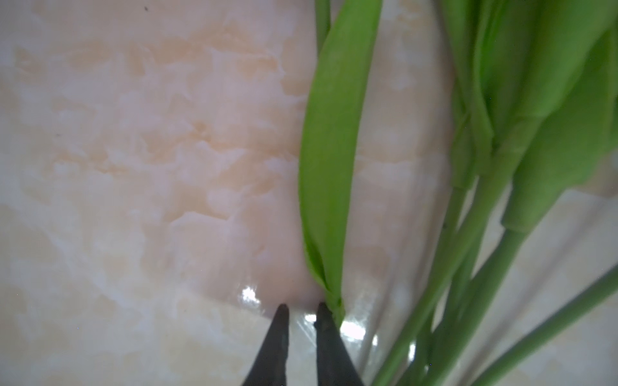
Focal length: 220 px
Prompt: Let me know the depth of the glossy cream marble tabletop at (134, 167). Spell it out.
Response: nine centimetres

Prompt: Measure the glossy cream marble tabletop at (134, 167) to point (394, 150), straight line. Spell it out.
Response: eleven centimetres

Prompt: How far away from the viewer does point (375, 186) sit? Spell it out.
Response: nine centimetres

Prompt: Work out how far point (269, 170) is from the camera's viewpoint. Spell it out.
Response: nine centimetres

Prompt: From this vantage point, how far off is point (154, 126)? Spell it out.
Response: nine centimetres

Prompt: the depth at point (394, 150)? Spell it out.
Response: eight centimetres

